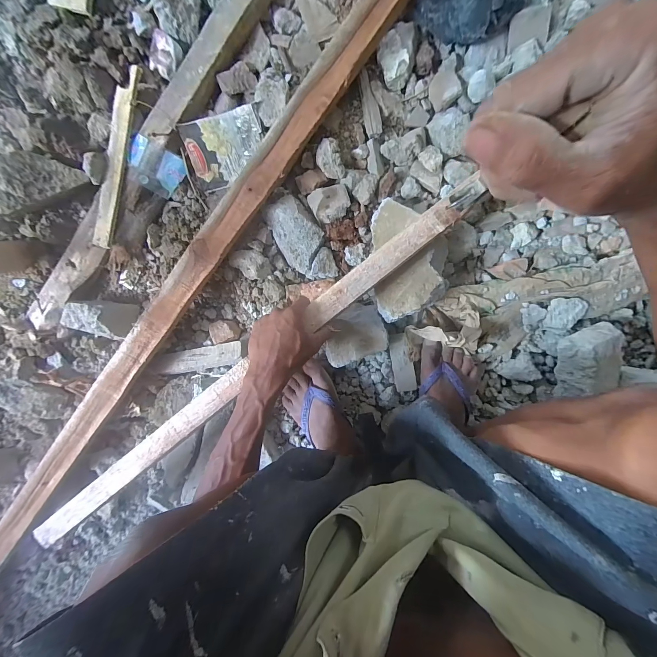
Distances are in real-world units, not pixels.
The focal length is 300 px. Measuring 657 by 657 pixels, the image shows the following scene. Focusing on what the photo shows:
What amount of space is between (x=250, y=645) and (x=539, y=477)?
0.710 ft

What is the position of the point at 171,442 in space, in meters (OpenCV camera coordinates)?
(-0.250, 0.182, 0.482)

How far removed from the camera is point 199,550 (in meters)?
0.20

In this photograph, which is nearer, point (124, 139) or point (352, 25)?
point (352, 25)

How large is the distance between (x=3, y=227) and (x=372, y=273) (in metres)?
0.68

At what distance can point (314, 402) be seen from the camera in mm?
564

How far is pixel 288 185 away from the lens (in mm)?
567

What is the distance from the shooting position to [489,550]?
0.764ft

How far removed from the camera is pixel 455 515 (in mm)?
257

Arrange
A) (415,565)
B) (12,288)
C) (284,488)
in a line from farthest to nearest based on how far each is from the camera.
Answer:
1. (12,288)
2. (284,488)
3. (415,565)

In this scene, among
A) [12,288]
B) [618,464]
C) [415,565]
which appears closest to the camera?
[618,464]

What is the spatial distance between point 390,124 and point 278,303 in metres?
0.38

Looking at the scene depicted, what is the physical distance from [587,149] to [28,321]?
848 millimetres

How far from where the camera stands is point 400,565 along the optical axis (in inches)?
8.48

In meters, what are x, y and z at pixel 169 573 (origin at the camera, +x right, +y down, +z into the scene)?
(-0.094, 0.145, 0.180)

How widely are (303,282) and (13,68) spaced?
59.7 cm

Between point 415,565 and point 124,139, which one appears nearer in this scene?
point 415,565

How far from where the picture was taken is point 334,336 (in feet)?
1.81

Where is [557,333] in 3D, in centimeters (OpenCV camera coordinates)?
(40.9, 0.8, 54.0)

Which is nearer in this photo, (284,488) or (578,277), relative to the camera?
(284,488)

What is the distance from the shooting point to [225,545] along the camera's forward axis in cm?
21.4

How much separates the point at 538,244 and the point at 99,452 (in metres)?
0.99

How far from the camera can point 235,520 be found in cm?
23.5
